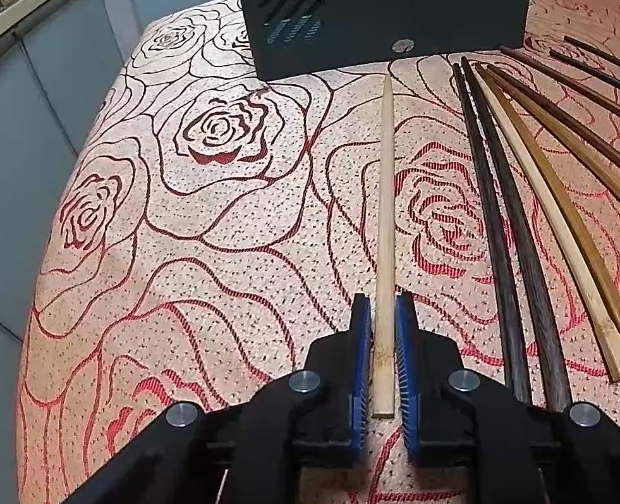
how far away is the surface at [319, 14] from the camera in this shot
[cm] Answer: 21.3 cm
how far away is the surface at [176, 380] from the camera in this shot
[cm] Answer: 12.8 cm
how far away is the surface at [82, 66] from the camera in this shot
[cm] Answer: 75.0 cm
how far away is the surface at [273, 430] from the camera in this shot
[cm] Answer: 7.1 cm
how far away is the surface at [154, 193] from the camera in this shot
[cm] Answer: 19.2 cm
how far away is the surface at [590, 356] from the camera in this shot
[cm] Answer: 10.4 cm
